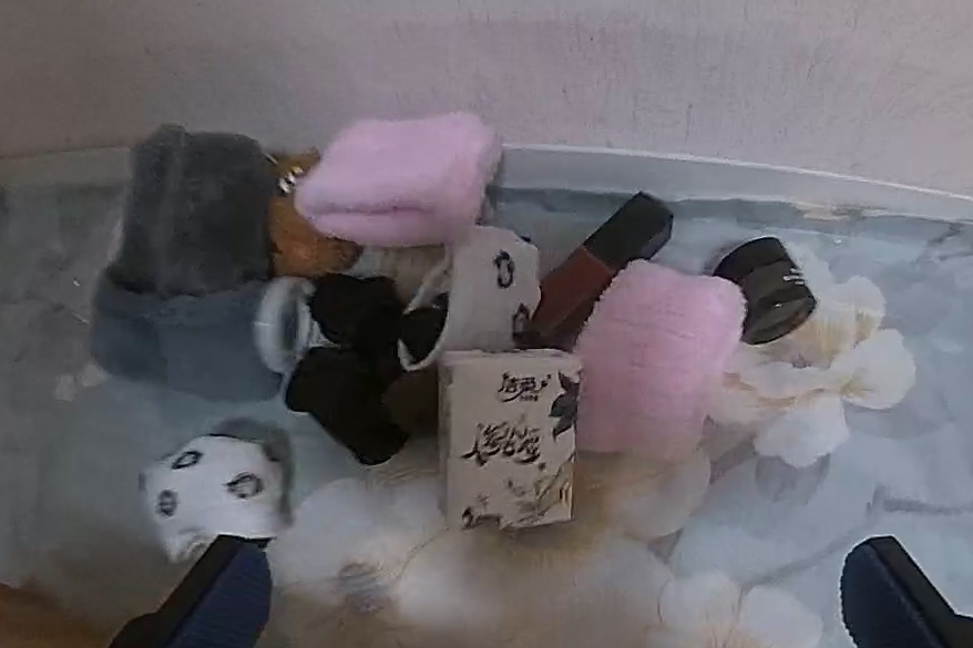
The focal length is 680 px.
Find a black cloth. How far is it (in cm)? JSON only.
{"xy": [358, 371], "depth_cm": 26.5}
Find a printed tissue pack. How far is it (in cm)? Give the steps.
Pixel: (513, 443)
Opposite edges: (510, 351), (510, 530)
Size in pixels = 530 - 351 = 179 px
Physical size ≈ 6.4 cm
Depth = focal length × physical size / size in pixels = 680 × 6.4 / 179 = 24.3 cm
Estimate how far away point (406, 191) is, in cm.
24.5
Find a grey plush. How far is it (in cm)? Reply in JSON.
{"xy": [186, 216], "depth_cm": 24.0}
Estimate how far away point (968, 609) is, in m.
0.229
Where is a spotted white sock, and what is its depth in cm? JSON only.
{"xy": [214, 487], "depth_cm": 24.5}
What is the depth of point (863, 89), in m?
0.217
